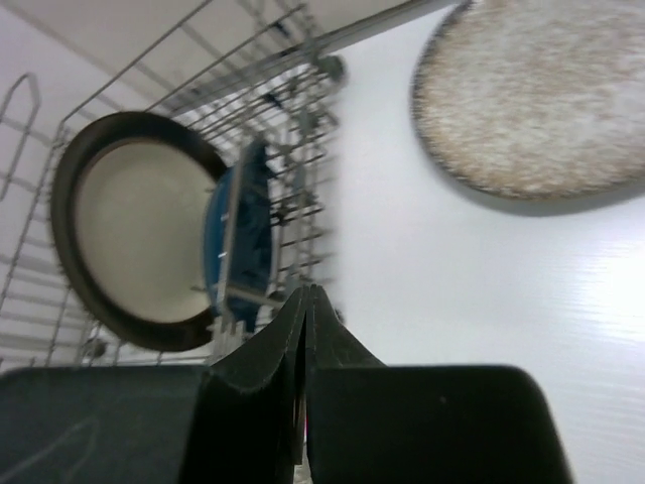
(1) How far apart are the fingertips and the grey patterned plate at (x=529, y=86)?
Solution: 326 millimetres
